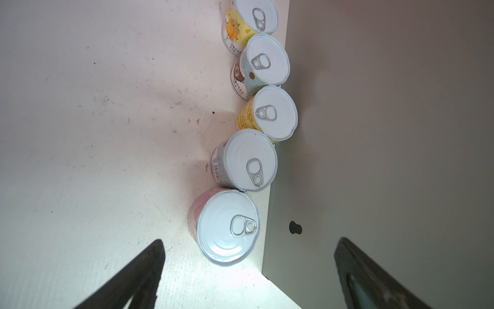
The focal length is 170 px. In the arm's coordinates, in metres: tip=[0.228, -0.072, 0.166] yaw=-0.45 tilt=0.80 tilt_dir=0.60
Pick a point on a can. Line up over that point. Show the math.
Can: at (223, 213)
Spot straight below the gripper: (203, 222)
Error right in the image ≈ 0.022 m
Error up in the image ≈ 0.008 m
Image right, in the arm's axes = (cos(yaw), sin(yaw)) = (cos(-0.45), sin(-0.45)) = (0.900, -0.435)
Image up, in the arm's axes = (-sin(yaw), cos(yaw)) = (0.435, 0.900)
Move = error right * image right + error up * image up = 0.022 * (0.900, -0.435) + 0.008 * (0.435, 0.900) = (0.023, -0.002) m
New position = tip + move = (0.228, -0.072) + (0.023, -0.002) = (0.251, -0.074) m
Distance to move = sqrt(0.023^2 + (-0.002)^2) = 0.023 m
Lined up before moving (within 0.02 m)? 0.023 >= 0.02, so no
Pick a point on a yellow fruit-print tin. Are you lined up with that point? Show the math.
Yellow fruit-print tin: at (251, 17)
Spot straight below the gripper: (203, 222)
Error right in the image ≈ 0.055 m
Error up in the image ≈ 0.261 m
Image right, in the arm's axes = (cos(yaw), sin(yaw)) = (cos(-0.45), sin(-0.45)) = (0.900, -0.435)
Image up, in the arm's axes = (-sin(yaw), cos(yaw)) = (0.435, 0.900)
Move = error right * image right + error up * image up = 0.055 * (0.900, -0.435) + 0.261 * (0.435, 0.900) = (0.163, 0.211) m
New position = tip + move = (0.228, -0.072) + (0.163, 0.211) = (0.391, 0.139) m
Distance to move = sqrt(0.163^2 + 0.211^2) = 0.267 m
Lined up (within 0.02 m)? 0.267 >= 0.02, so no
